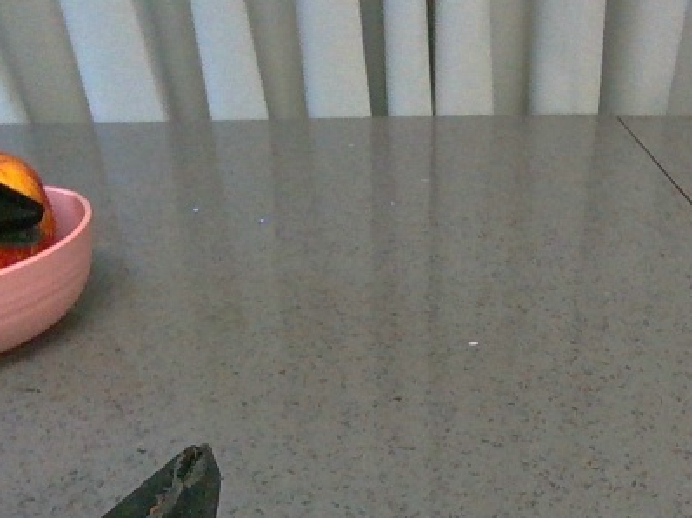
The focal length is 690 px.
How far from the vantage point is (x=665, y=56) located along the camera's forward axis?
0.681 metres

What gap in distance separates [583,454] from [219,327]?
0.655 feet

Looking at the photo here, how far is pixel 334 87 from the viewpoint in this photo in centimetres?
71.7

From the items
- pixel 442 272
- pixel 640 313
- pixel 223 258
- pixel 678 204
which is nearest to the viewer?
pixel 640 313

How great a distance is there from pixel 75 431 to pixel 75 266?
0.282 feet

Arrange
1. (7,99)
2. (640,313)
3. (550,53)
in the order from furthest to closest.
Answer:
(7,99)
(550,53)
(640,313)

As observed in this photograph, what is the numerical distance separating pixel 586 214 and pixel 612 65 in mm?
301

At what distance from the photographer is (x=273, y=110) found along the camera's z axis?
0.750 m

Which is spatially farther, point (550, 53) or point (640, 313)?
point (550, 53)

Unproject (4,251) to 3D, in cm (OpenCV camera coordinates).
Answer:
(-16.7, -0.3, 36.0)

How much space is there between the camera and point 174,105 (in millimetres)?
760

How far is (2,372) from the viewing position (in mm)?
350

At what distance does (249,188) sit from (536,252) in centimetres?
24.1

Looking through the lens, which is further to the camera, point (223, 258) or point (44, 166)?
point (44, 166)

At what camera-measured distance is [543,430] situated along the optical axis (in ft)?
0.921

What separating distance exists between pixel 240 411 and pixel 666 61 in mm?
593

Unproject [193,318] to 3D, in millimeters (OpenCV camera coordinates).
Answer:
(-81, 33, 385)

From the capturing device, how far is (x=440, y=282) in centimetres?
40.3

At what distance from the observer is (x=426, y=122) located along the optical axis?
68.9 centimetres

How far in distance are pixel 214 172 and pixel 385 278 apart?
243 mm

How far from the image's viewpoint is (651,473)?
0.253m

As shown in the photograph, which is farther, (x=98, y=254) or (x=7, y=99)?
(x=7, y=99)

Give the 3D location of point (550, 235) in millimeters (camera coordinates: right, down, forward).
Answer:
(137, -16, 452)
